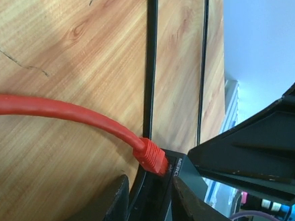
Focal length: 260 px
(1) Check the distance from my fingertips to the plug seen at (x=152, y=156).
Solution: 1.5 centimeters
